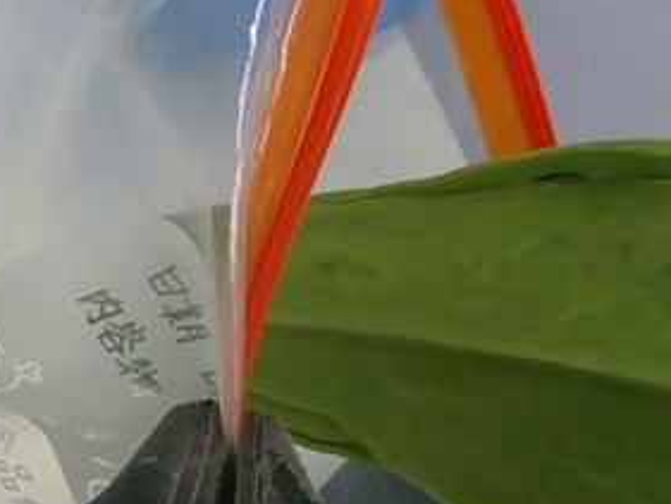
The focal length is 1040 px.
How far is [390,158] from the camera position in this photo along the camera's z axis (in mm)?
736

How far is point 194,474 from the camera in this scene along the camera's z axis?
11.4cm

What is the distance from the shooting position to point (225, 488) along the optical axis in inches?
4.38

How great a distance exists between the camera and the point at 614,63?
0.804 meters

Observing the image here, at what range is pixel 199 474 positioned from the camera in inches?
4.48

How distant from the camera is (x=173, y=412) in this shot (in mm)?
140

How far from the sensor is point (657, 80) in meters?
0.796

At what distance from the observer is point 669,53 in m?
0.786
